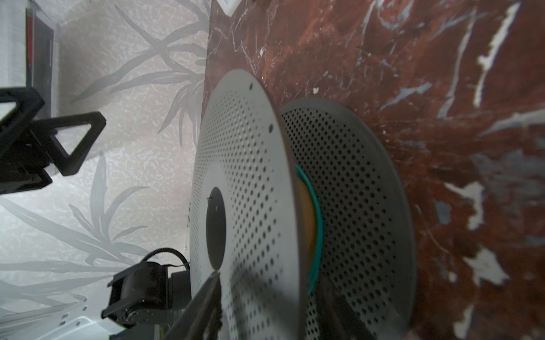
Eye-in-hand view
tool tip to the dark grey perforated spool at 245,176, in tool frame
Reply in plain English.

Expressed in the hand's own frame, the displacement to the dark grey perforated spool at 245,176 is 0.8 centimeters to the left, 4.5 centimeters up and 1.8 centimeters forward.

